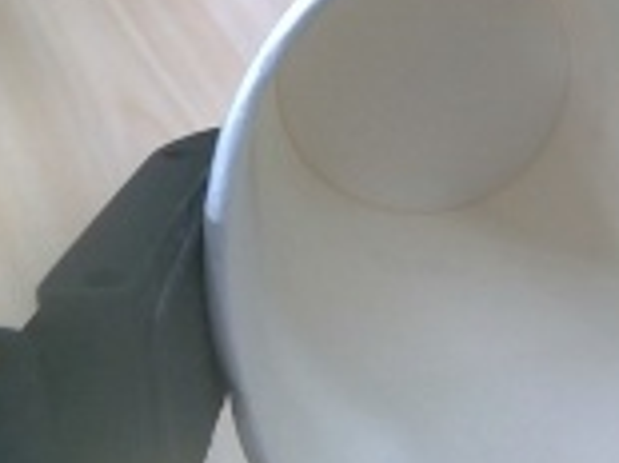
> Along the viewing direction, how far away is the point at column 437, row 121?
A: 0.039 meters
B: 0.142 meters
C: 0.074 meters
B: 0.142 meters
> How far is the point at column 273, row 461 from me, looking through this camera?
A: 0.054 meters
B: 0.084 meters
B: 0.084 meters
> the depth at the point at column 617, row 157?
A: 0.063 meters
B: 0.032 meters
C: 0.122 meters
C: 0.122 meters
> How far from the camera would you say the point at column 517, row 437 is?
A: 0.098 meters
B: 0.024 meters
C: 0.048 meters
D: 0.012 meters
A: 0.098 meters
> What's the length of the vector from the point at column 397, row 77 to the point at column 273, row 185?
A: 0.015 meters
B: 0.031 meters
B: 0.031 meters
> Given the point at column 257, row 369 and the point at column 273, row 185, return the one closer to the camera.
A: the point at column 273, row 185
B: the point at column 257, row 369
B: the point at column 257, row 369
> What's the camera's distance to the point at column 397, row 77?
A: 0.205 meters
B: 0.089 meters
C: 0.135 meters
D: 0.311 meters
C: 0.135 meters
